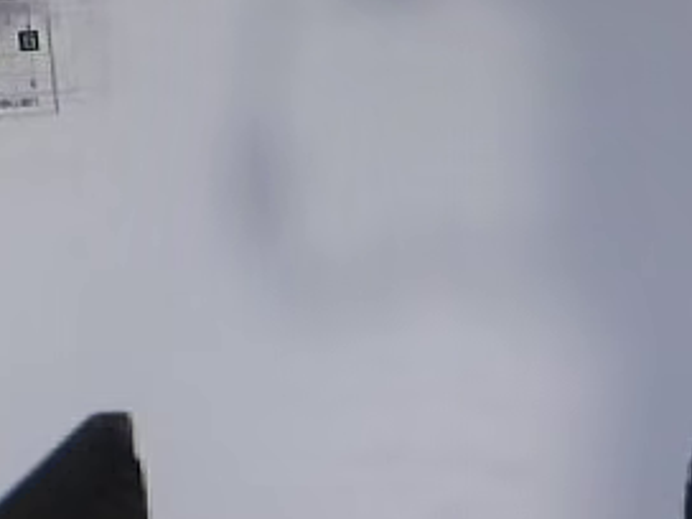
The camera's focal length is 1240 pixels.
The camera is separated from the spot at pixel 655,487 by 13 in.
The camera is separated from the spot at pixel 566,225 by 13 in.
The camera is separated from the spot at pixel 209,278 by 13 in.
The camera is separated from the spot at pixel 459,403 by 13 in.
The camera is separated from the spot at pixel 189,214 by 13 in.
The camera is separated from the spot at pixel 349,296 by 13 in.
